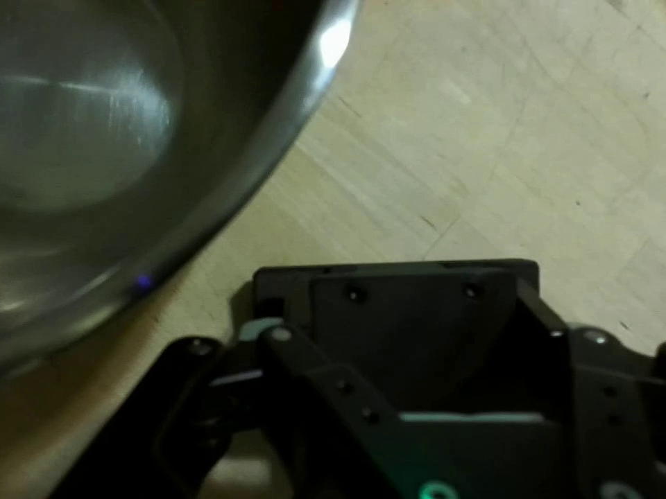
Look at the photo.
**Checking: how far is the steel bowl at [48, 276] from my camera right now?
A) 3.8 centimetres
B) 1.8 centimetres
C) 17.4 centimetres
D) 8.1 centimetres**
C

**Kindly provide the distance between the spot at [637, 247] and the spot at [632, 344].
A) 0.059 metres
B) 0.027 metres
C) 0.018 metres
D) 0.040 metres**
D

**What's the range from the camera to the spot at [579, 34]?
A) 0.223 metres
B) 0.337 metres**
A

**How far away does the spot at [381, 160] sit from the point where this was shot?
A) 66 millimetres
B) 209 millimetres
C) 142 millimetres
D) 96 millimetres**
B

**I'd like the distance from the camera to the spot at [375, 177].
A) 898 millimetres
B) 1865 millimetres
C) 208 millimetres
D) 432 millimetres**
C

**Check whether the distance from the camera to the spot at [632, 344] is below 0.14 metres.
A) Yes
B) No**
B

